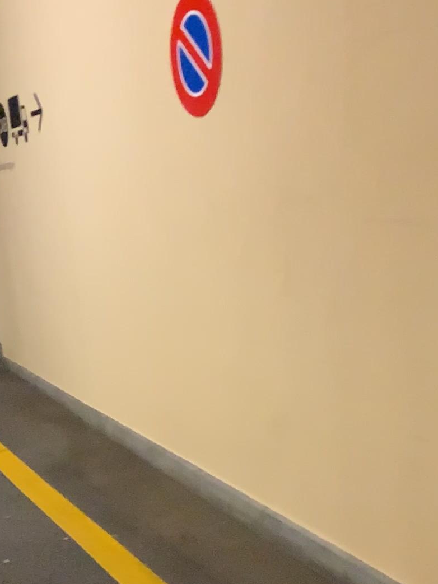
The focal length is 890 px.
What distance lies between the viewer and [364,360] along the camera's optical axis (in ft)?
9.81

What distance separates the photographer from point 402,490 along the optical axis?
2875 mm

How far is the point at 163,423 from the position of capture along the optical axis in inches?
184

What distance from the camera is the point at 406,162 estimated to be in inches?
105

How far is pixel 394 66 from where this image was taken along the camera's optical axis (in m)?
2.66

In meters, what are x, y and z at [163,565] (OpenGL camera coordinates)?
(-0.23, -1.12, -3.54)

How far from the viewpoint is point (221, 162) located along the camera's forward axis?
12.2 feet

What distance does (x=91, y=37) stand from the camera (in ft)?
16.2

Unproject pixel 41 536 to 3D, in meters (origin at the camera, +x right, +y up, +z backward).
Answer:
(-0.82, -1.12, -3.97)

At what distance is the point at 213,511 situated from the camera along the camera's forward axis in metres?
4.11

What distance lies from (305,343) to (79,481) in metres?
1.93

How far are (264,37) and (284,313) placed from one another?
1.01 meters

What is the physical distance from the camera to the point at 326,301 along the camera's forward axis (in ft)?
10.3

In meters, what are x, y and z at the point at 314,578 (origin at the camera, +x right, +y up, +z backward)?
(0.37, -1.09, -3.32)
